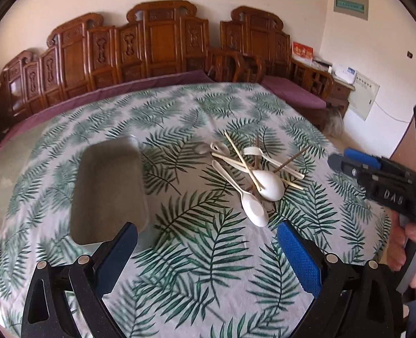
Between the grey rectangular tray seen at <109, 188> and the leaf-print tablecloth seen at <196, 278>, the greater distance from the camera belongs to the grey rectangular tray.
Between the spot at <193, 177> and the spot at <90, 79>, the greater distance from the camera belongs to the spot at <90, 79>.
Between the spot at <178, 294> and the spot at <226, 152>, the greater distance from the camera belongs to the spot at <226, 152>.
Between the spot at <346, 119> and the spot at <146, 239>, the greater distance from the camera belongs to the spot at <346, 119>.
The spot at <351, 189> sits 31.3 centimeters from the camera.
